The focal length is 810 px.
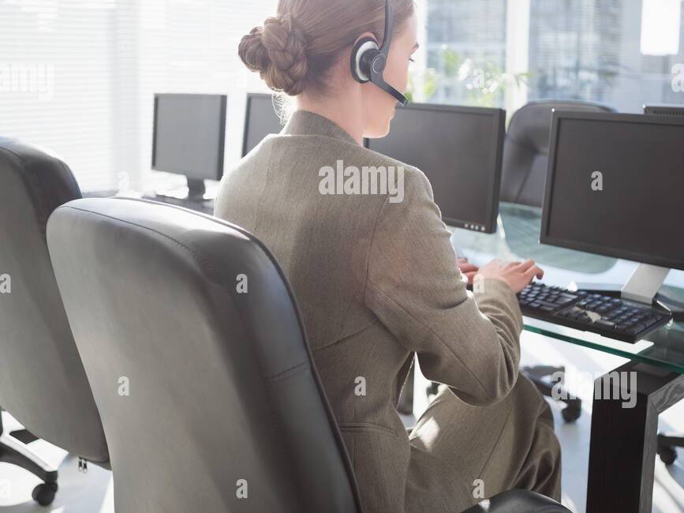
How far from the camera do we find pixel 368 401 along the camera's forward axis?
1.24m

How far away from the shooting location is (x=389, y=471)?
125 centimetres

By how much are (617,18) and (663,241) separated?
3270 millimetres

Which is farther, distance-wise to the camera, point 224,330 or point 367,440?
point 367,440

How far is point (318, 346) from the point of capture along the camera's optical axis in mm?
1231

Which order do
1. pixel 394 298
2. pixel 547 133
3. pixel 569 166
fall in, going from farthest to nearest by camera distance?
pixel 547 133 > pixel 569 166 > pixel 394 298

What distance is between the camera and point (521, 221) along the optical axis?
10.3ft

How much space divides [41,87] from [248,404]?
3411mm

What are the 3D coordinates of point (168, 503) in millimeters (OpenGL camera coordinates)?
(-228, -323, -1087)

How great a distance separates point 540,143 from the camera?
3.29 m

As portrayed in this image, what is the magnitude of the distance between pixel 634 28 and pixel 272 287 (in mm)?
4456

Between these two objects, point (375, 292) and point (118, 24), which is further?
point (118, 24)

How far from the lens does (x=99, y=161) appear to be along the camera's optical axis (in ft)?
13.7

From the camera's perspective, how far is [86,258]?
97 centimetres

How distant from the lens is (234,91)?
189 inches

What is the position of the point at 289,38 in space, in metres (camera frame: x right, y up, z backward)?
(-0.09, 0.38, -1.38)

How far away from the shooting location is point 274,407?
2.88 feet

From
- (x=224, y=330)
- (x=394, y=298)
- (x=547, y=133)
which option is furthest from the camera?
(x=547, y=133)

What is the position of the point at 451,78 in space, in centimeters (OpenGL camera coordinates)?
(79, 128, -575)

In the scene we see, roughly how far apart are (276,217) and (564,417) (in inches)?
87.6

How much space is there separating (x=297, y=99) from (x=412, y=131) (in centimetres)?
127

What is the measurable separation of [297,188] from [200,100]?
2.42 metres

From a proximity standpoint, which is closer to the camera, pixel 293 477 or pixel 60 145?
pixel 293 477
